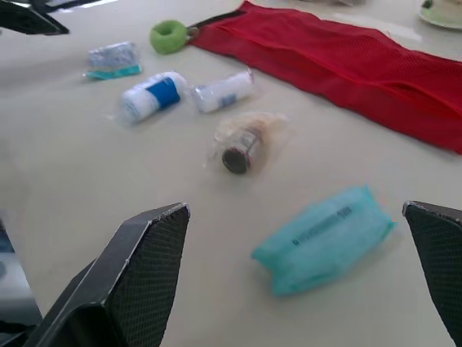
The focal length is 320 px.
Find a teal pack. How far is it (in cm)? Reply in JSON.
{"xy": [313, 251], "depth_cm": 20.5}
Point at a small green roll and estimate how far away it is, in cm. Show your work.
Position in the image: (169, 38)
Edges: (150, 37), (187, 37)
Size in pixels = 187 - 150 = 37 px
Actual size ≈ 5.5 cm
Distance = focal length × actual size / size in pixels = 320 × 5.5 / 37 = 47.6 cm
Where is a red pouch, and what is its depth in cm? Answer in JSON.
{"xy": [430, 98], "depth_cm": 33.6}
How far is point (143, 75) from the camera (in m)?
0.443
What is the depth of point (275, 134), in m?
0.328
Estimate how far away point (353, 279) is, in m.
0.208
